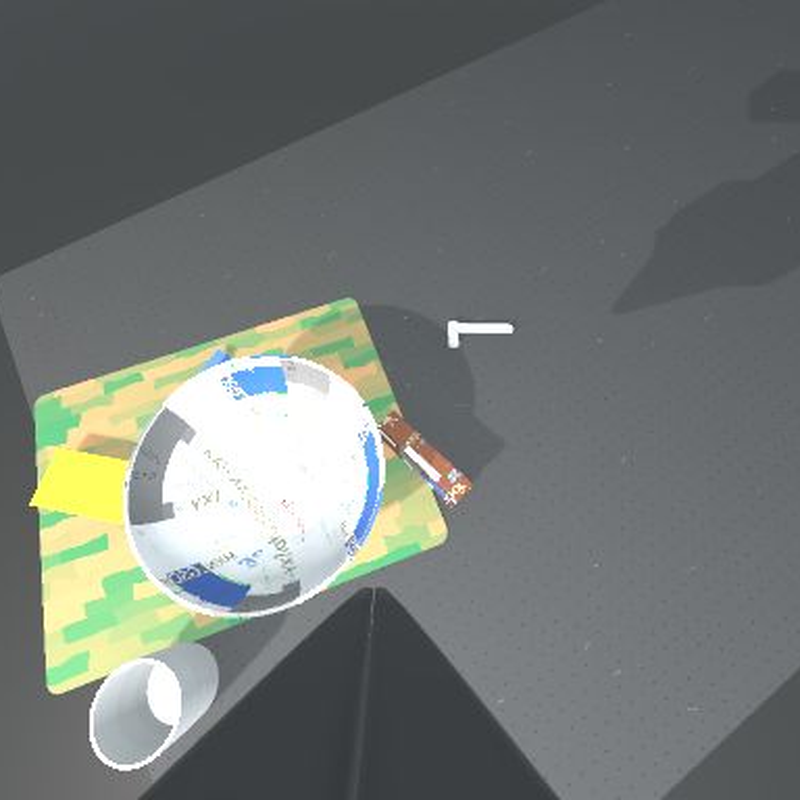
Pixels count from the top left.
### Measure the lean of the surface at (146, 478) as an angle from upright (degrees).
~13 degrees

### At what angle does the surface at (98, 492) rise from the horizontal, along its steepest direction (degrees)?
~0 degrees

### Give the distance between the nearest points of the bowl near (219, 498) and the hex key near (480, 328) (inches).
~5.1 inches

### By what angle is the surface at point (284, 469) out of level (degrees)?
~0 degrees

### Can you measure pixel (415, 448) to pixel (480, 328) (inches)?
~5.7 inches

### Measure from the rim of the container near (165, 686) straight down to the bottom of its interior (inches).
~2.1 inches

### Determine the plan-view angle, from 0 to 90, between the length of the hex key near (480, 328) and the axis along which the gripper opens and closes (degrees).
~2 degrees

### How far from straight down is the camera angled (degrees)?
~21 degrees

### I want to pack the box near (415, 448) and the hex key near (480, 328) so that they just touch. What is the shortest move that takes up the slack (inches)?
~3.7 inches

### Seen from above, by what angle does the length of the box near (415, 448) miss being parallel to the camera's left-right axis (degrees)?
~44 degrees

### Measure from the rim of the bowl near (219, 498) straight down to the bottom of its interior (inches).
~3.2 inches

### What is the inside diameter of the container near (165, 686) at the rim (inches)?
~2.0 inches

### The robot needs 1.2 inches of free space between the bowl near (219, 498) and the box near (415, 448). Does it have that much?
No

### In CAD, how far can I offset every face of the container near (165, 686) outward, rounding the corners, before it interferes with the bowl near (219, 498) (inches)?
~1.7 inches

